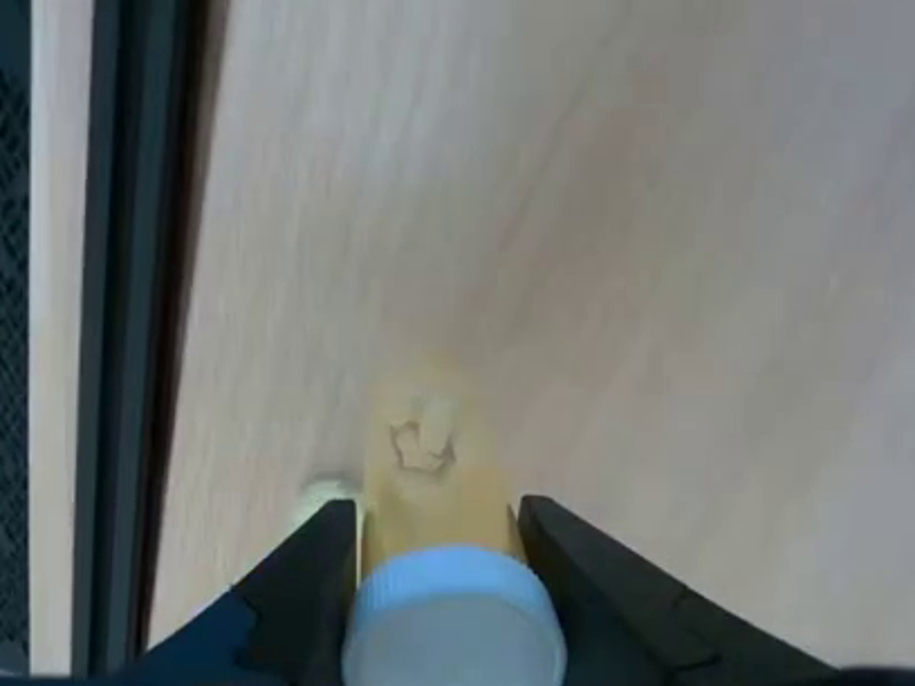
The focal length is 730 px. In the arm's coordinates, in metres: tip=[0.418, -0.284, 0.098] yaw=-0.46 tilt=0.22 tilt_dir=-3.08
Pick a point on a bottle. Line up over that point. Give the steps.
Bottle: at (451, 651)
Where the gripper would land: (429, 527)
Gap right in the picture ≈ 0.005 m
Gap up in the picture ≈ 0.008 m (measured parallel to the ground, though from here the point appears below the landing spot)
Picture right, in the arm's axes = (cos(yaw), sin(yaw)) = (cos(-0.46), sin(-0.46)) = (0.896, -0.444)
Picture up, in the arm's axes = (-sin(yaw), cos(yaw)) = (0.444, 0.896)
Move = gap right · picture right + gap up · picture up = 0.005 · (0.896, -0.444) + 0.008 · (0.444, 0.896) = (0.008, 0.005) m
New position = tip + move = (0.418, -0.284) + (0.008, 0.005) = (0.426, -0.279) m
Length of the move = √(0.008² + 0.005²) = 0.009 m
Lined up already (within 0.02 m)? 0.009 < 0.02, so yes
